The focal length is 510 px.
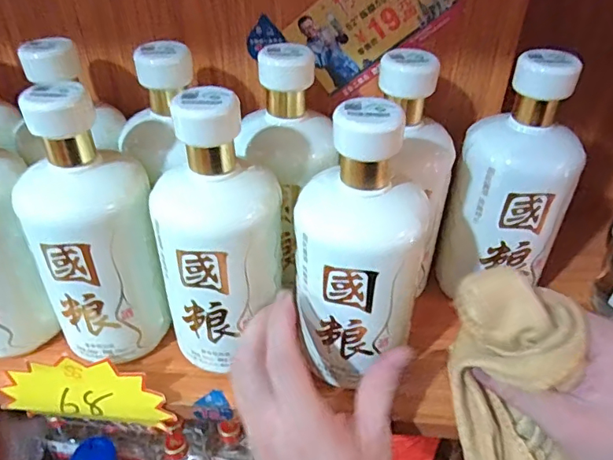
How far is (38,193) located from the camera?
0.30 metres

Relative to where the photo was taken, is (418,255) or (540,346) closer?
(540,346)

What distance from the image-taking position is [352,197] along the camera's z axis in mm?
288

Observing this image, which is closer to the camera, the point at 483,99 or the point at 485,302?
the point at 485,302

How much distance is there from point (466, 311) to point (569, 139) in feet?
0.47

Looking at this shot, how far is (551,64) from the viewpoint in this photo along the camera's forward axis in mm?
323

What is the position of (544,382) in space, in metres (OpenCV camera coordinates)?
(0.126, 0.081, 0.273)

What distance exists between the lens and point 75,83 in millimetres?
285

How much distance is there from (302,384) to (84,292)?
0.15 metres

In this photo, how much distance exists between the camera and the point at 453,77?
38.3cm

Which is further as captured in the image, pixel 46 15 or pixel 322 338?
pixel 46 15

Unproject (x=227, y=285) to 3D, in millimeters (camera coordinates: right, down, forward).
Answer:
(-48, 34, 308)

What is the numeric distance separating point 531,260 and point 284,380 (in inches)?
8.34

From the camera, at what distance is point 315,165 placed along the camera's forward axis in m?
0.34

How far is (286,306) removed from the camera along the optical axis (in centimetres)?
29.9

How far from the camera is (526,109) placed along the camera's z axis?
34.6 centimetres

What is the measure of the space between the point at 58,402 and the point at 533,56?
0.40 metres

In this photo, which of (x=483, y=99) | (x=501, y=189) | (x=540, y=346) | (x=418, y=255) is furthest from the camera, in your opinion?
(x=483, y=99)

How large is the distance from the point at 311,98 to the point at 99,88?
16.9 centimetres

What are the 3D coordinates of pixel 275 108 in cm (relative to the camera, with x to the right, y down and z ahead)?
(-2.1, -8.4, 35.1)

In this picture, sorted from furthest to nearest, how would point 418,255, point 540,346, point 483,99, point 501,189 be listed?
point 483,99, point 501,189, point 418,255, point 540,346

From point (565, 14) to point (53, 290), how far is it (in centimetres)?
53.4

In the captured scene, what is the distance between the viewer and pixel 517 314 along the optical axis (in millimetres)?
287
